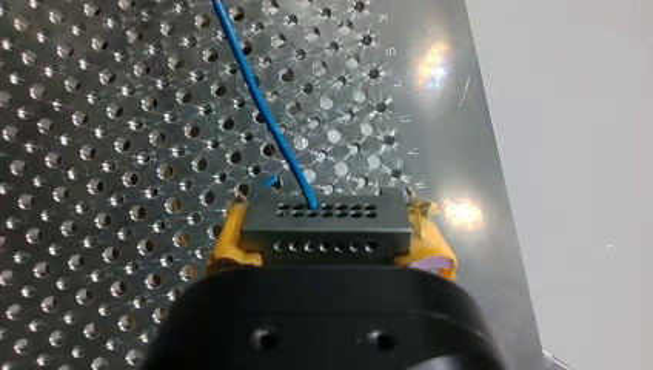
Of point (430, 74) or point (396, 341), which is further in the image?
point (430, 74)

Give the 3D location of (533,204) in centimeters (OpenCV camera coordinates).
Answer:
(13.0, 0.4, 29.6)

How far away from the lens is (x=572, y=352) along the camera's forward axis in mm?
295

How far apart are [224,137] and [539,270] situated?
0.701 ft

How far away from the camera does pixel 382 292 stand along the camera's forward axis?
0.084 meters

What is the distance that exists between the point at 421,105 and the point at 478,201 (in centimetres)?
6.9

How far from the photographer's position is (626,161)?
0.301 meters

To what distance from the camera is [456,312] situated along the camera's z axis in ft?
0.267

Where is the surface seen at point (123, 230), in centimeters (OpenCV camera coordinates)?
(-12.2, 1.9, 27.8)

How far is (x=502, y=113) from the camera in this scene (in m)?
0.296

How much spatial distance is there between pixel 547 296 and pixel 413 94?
153 mm

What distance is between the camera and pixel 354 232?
0.116 m

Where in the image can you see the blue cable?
(262, 108)

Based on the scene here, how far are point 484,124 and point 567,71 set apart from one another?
0.067 meters

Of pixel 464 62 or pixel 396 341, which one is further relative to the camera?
pixel 464 62

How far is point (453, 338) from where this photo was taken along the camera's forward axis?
75mm

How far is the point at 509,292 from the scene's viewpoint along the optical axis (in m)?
0.287

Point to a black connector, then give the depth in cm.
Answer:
(324, 224), 11.8 cm
